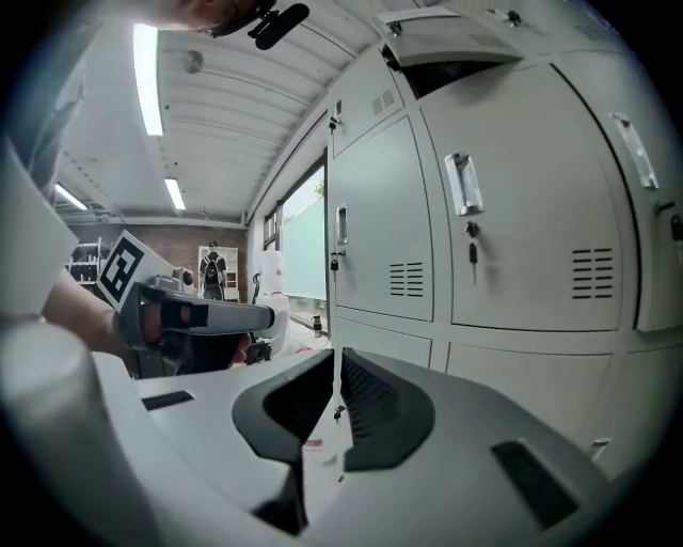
Find the distance between the spot at (297, 225) and the camera. Give it in feet.
~8.0 feet
Is the spot at (329, 230) or the spot at (286, 194) the nearer one?
The spot at (329, 230)
How far is the spot at (366, 204) from me, looking through this camera, in feet?
~1.2 feet
Determine whether the spot at (222, 280) is positioned at a distance of less than 6.1 feet from the camera.
No
